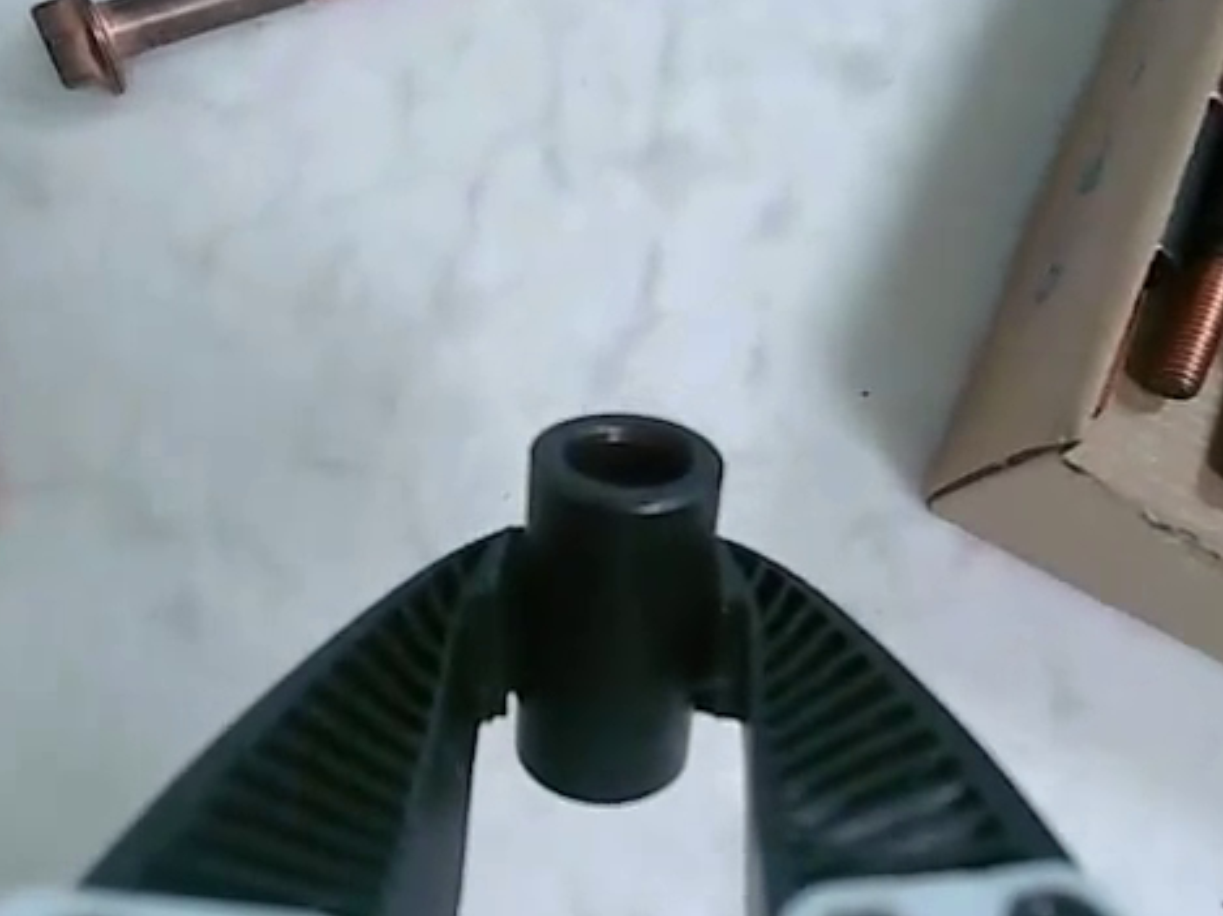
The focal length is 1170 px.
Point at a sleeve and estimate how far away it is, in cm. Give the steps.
Pixel: (624, 669)
Edge pixels: (605, 415), (631, 800)
Span in the image = sqrt((631 - 605)^2 + (800 - 415)^2) = 386 px
Real span: about 4.2 cm
Distance = focal length * real span / span in the image = 1170 * 4.2 / 386 = 12.7 cm
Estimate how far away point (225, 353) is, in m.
0.201
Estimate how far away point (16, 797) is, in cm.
17.7
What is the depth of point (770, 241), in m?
0.224
